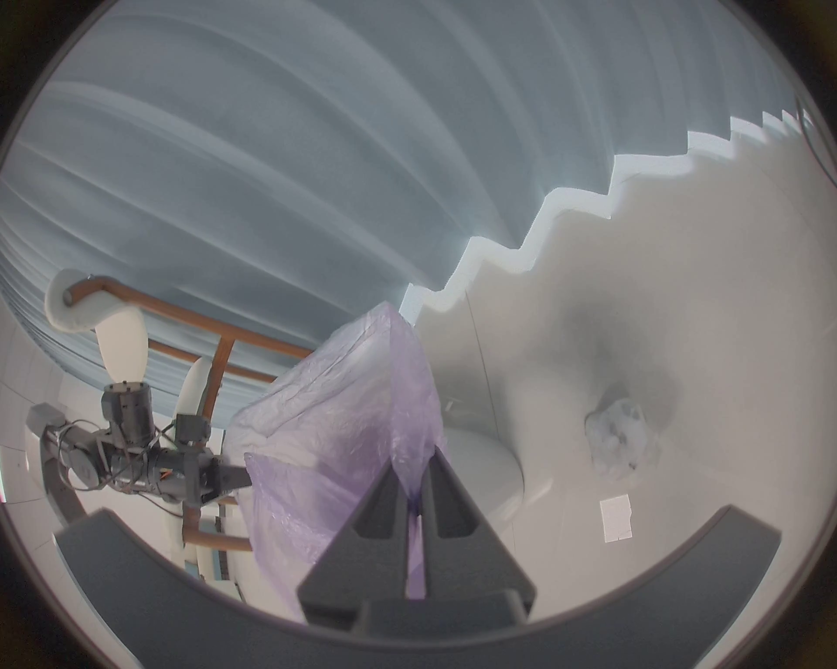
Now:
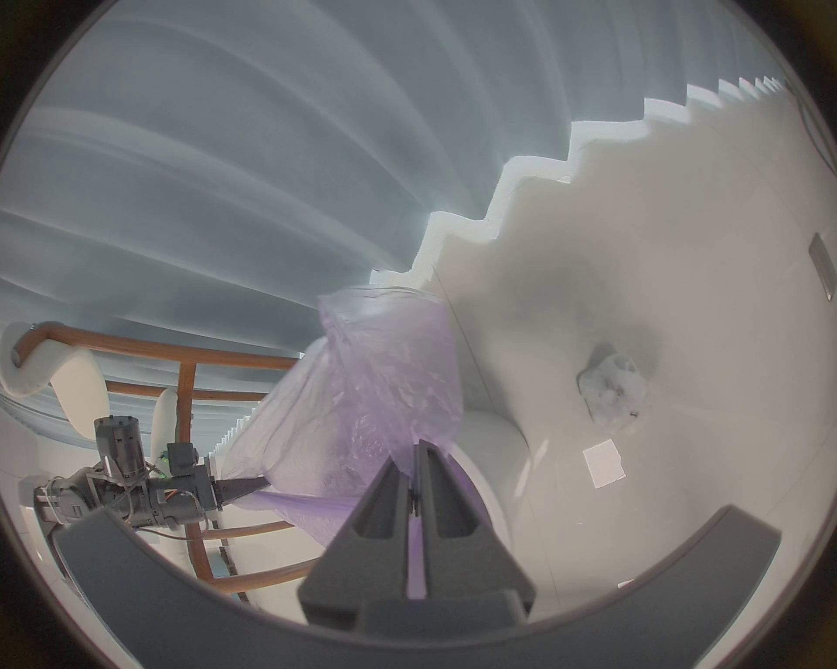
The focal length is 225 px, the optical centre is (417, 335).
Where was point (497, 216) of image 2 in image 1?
[534, 246]
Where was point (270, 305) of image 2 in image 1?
[311, 303]
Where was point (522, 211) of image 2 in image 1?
[557, 244]
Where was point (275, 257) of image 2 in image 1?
[320, 260]
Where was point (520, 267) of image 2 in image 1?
[547, 299]
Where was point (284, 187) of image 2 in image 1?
[334, 200]
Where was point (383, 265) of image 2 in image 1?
[417, 282]
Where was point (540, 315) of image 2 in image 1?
[559, 350]
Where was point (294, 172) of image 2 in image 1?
[344, 189]
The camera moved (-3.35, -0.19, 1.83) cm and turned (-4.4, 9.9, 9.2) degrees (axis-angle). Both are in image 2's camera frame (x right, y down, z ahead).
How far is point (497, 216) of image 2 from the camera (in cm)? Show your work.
In image 1: (534, 246)
Lens distortion: too large to triangulate
Estimated depth ≈ 41.3 cm
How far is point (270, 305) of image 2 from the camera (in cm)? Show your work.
In image 1: (311, 303)
Lens distortion: too large to triangulate
Estimated depth ≈ 43.8 cm
